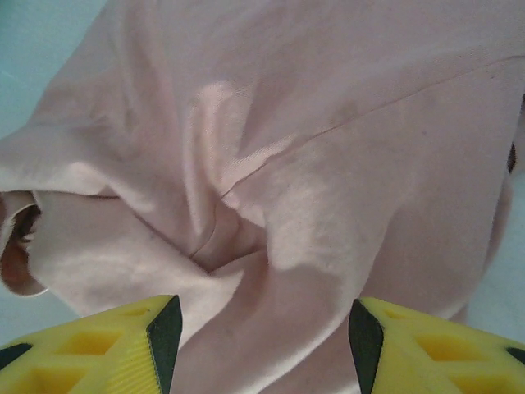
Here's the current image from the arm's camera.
**Can you tell me the distance from the gripper's fingers to the cloth located at (271, 162)?**
The fingertips are 7.9 centimeters from the cloth located at (271, 162).

